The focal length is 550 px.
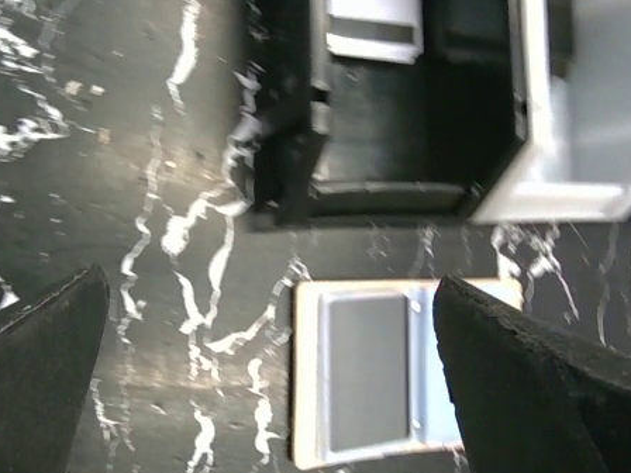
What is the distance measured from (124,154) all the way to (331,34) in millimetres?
135

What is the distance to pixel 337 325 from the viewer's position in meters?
0.315

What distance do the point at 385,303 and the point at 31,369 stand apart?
9.68 inches

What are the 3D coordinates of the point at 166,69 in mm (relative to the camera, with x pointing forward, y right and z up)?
(288, -80, 90)

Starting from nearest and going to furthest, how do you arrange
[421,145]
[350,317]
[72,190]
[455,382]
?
[455,382] < [72,190] < [350,317] < [421,145]

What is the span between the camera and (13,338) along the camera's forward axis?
95mm

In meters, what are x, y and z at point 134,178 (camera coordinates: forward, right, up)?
(0.282, -0.095, 0.031)

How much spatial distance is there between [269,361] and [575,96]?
0.906 feet

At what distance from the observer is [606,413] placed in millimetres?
75

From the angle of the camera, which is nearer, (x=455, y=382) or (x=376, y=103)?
(x=455, y=382)

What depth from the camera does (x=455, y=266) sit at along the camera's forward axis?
0.361m

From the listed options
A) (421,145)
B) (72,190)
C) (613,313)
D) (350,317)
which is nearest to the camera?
(72,190)

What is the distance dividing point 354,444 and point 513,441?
9.06 inches

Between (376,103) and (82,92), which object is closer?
(82,92)

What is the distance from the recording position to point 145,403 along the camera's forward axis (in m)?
0.285

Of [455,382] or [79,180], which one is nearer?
[455,382]

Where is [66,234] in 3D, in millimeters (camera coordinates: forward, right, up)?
(269, -125, 1)

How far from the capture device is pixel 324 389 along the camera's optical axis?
31.3cm

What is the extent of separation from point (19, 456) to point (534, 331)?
9.8 cm

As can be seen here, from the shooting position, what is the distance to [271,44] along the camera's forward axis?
31.0cm

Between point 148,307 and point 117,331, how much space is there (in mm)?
20

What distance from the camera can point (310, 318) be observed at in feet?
1.023

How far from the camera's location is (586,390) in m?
0.080
